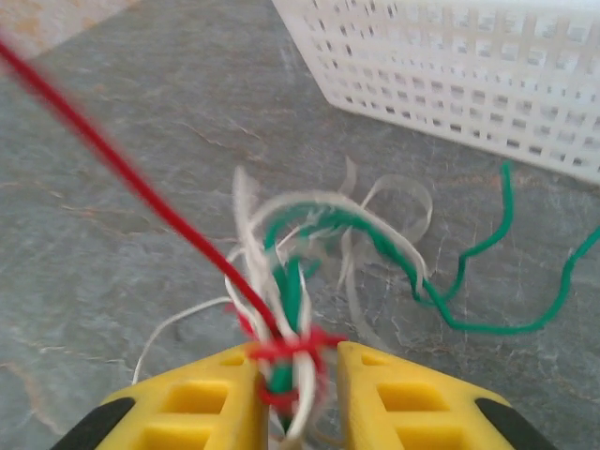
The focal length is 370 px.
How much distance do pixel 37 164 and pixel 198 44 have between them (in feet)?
0.647

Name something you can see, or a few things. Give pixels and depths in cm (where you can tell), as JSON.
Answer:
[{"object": "grey table", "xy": [83, 281], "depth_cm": 21.6}, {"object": "green cable", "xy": [506, 206]}, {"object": "white basket", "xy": [450, 84], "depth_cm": 18.0}, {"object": "white cable", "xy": [246, 202]}, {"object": "red cable", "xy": [141, 185]}]

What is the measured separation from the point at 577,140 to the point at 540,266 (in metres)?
0.060

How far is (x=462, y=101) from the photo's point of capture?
186 mm

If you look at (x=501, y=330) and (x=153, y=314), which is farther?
(x=153, y=314)

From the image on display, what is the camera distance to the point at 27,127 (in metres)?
0.345

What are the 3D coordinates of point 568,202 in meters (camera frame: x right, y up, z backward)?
(0.137, 0.010, -0.188)

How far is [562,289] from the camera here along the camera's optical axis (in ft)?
0.531

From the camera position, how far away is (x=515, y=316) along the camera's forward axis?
159mm

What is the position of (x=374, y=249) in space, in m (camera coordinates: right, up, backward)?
(0.037, -0.015, -0.193)

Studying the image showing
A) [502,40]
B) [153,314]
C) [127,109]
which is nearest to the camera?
[502,40]

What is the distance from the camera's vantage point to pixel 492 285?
0.169 meters

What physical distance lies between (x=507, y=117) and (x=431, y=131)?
52mm

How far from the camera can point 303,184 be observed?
0.760 ft

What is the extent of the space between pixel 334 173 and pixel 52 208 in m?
0.205

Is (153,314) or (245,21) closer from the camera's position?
(153,314)

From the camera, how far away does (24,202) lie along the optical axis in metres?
0.275

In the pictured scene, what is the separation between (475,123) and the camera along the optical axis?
19.5 centimetres
